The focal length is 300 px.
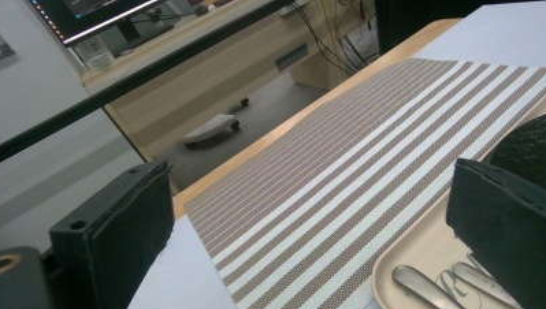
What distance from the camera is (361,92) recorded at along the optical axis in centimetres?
48.4

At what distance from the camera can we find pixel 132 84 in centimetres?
95.5

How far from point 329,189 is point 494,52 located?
33.9 cm

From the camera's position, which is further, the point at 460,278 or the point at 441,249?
the point at 441,249

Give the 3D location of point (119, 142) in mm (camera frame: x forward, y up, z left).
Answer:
(1258, 49, 647)

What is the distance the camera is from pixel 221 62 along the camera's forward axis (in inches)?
55.02

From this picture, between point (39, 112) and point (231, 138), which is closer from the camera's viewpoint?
point (39, 112)

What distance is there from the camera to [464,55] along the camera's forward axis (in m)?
0.46

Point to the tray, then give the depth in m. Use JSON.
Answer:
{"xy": [408, 261], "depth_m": 0.235}

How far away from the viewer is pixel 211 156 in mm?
1826

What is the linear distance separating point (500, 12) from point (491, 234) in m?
0.63

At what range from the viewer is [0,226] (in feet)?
3.67

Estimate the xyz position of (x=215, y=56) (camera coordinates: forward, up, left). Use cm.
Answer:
(137.4, 45.3, 26.6)

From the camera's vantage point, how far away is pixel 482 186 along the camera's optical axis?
0.256 ft

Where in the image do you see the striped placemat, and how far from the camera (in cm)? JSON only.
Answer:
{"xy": [370, 138], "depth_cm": 38.2}

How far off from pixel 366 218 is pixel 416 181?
6.6 cm

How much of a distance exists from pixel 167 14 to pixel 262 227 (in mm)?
1821

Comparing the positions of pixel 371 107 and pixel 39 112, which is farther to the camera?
pixel 39 112

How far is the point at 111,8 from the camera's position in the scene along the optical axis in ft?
4.71
